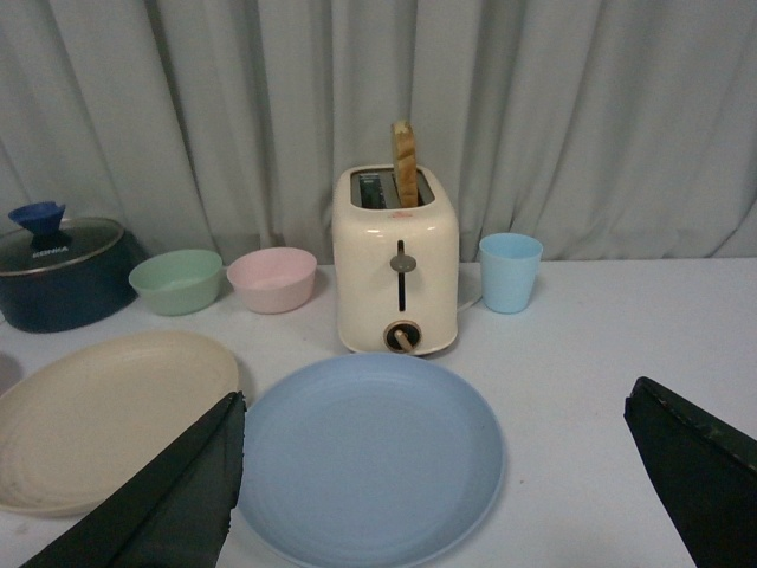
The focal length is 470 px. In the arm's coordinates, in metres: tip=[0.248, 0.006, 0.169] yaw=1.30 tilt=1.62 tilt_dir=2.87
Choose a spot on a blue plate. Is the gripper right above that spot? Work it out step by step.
Blue plate: at (374, 450)
Going straight down, the gripper lands: below the picture
Error right in the picture ≈ -0.021 m
Error up in the picture ≈ 0.222 m
Picture right, in the arm's axes = (cos(yaw), sin(yaw)) = (cos(1.30), sin(1.30)) = (0.267, 0.964)
Picture up, in the arm's axes = (-sin(yaw), cos(yaw)) = (-0.964, 0.267)
Move = error right × picture right + error up × picture up = -0.021 × (0.267, 0.964) + 0.222 × (-0.964, 0.267) = (-0.220, 0.039) m
New position = tip + move = (0.248, 0.006) + (-0.220, 0.039) = (0.028, 0.045) m
Length of the move = √((-0.220)² + 0.039²) = 0.223 m
Lined up (within 0.02 m)? 0.223 ≥ 0.02, so no
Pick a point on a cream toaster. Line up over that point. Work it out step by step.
Cream toaster: at (395, 251)
Going straight down, the gripper lands: below the picture
Error right in the picture ≈ 0.003 m
Error up in the picture ≈ 0.337 m
Picture right, in the arm's axes = (cos(yaw), sin(yaw)) = (cos(1.30), sin(1.30)) = (0.267, 0.964)
Picture up, in the arm's axes = (-sin(yaw), cos(yaw)) = (-0.964, 0.267)
Move = error right × picture right + error up × picture up = 0.003 × (0.267, 0.964) + 0.337 × (-0.964, 0.267) = (-0.324, 0.093) m
New position = tip + move = (0.248, 0.006) + (-0.324, 0.093) = (-0.076, 0.099) m
Length of the move = √((-0.324)² + 0.093²) = 0.337 m
Already lined up (within 0.02 m)? 0.337 ≥ 0.02, so no
